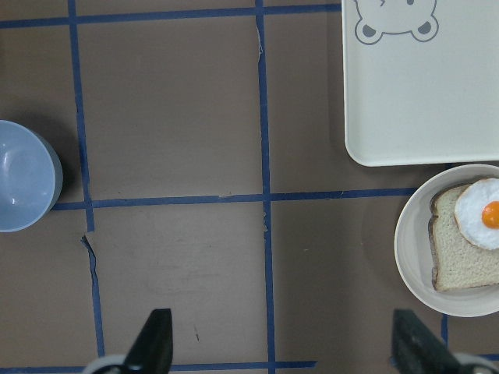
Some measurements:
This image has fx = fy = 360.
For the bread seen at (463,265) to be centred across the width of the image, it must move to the left.
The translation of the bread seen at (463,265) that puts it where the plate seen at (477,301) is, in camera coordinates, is 2.5 centimeters to the right, 5.1 centimeters down and 1.0 centimeters forward.
